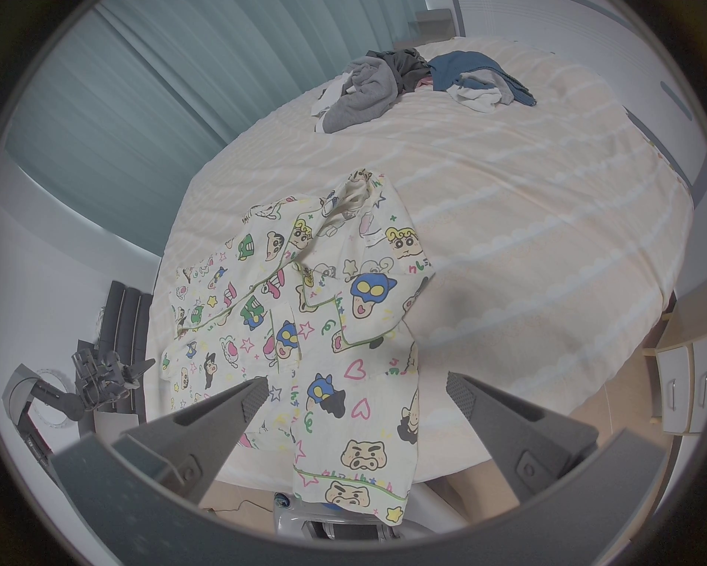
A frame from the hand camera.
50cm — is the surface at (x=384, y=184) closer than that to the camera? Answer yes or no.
Yes.
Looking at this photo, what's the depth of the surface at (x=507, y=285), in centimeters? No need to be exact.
Approx. 17cm.
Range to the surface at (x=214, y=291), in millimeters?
Approx. 334mm.
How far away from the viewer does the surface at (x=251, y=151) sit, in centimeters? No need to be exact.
Approx. 60cm.
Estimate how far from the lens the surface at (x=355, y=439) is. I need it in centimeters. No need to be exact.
Approx. 16cm.
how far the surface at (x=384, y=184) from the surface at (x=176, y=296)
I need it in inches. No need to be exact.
Approx. 22in.
